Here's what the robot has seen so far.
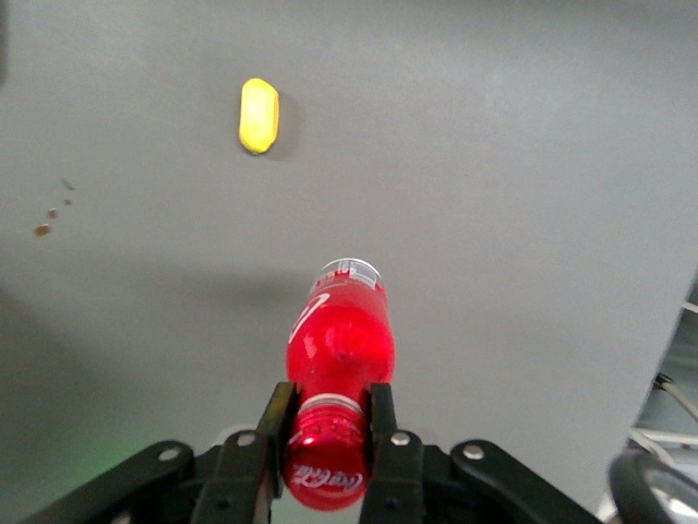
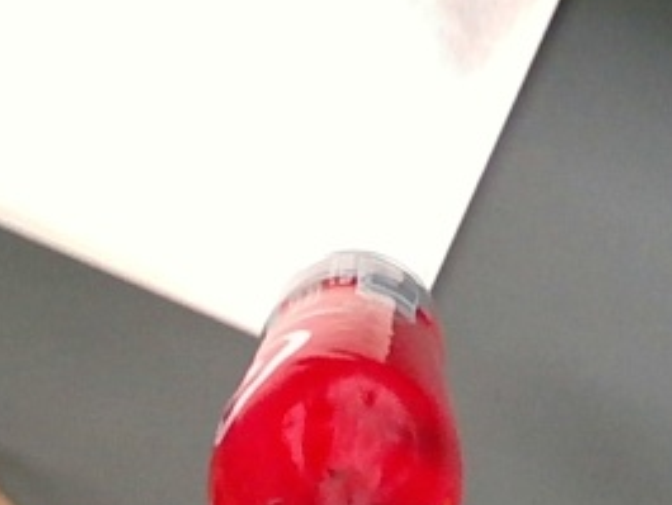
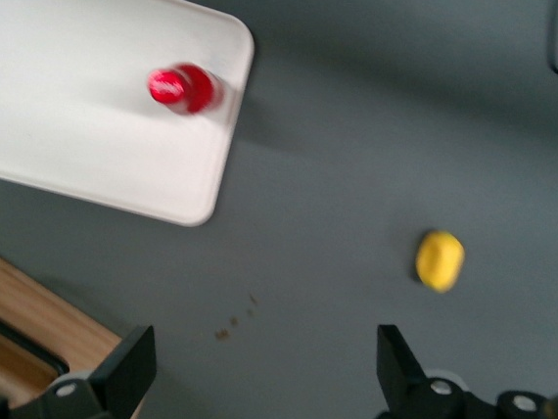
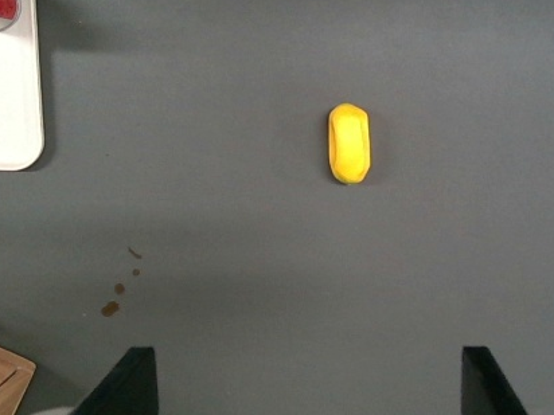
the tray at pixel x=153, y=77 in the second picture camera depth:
0.537 meters
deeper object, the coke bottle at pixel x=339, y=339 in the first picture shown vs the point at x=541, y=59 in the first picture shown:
the point at x=541, y=59 in the first picture shown
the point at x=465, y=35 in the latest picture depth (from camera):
0.521 meters
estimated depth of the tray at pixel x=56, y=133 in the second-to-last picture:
0.470 meters
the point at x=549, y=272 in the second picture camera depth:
0.543 meters
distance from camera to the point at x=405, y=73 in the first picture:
0.515 meters
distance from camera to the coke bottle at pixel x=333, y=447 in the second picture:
0.160 meters
